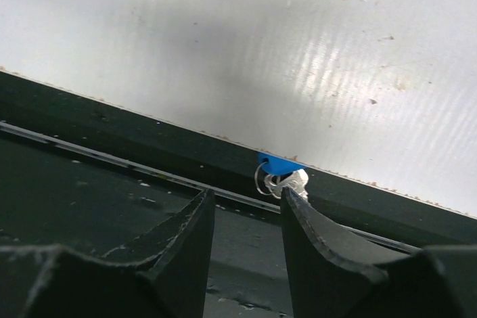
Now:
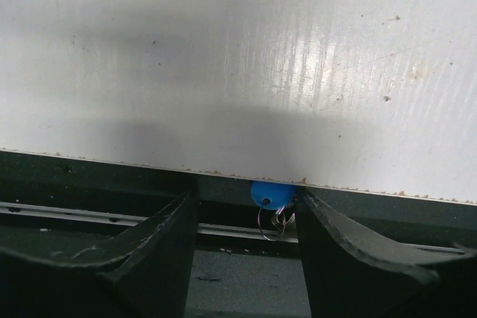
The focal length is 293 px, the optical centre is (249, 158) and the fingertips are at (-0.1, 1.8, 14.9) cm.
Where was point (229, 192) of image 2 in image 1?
[231, 159]
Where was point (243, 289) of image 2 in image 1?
[228, 243]
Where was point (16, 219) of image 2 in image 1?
[54, 149]
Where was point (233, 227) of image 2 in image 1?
[229, 192]
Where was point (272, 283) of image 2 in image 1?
[254, 243]
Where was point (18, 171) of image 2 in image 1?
[62, 111]
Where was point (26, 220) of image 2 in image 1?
[61, 152]
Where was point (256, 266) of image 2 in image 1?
[243, 226]
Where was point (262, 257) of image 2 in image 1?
[249, 218]
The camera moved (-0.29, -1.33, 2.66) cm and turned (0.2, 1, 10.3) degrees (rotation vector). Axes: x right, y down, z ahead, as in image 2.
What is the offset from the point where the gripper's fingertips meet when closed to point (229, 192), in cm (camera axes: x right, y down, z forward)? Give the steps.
In image 1: (231, 159)
Lens distortion: small
Without the rotation = (231, 159) rotated by (-0.2, -1, -10.3) degrees = (226, 164)
Parallax in y = 164 - 192 = -28 px
Pixels from centre = 164 - 158 = 6 px
Depth = (focal length × move down - pixels from centre × move ahead) / parallax = (293 × (-1.33) - 6 × 2.66) / (-28) = (-389.69 - 15.96) / (-28) = -405.65 / (-28) = 14.5 cm
Right of the camera = (x - centre x) × depth / focal length = (229 - 249) × 14.5 / 293 = -1.0 cm
Down from the camera = (y - centre y) × depth / focal length = (192 - 158) × 14.5 / 293 = 1.7 cm
Offset = (right, down, depth) - fingertips = (-1.0, 1.7, 14.5) - (-0.1, 1.8, 14.9) = (-0.9, -0.1, -0.4) cm
Between the fingers? yes
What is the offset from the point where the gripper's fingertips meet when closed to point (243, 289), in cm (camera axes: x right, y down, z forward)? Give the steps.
In image 1: (228, 243)
Lens distortion: small
Without the rotation = (228, 243) rotated by (-0.2, -1, -10.3) degrees = (239, 247)
Parallax in y = 247 - 289 = -42 px
Pixels from centre = 247 - 158 = 89 px
Depth = (focal length × move down - pixels from centre × move ahead) / parallax = (293 × (-1.33) - 89 × 2.66) / (-42) = (-389.69 - 236.74) / (-42) = -626.43 / (-42) = 14.9 cm
Right of the camera = (x - centre x) × depth / focal length = (243 - 249) × 14.9 / 293 = -0.3 cm
Down from the camera = (y - centre y) × depth / focal length = (289 - 158) × 14.9 / 293 = 6.7 cm
Offset = (right, down, depth) - fingertips = (-0.3, 6.7, 14.9) - (-0.1, 1.8, 14.9) = (-0.2, 4.9, 0.0) cm
Between the fingers? no
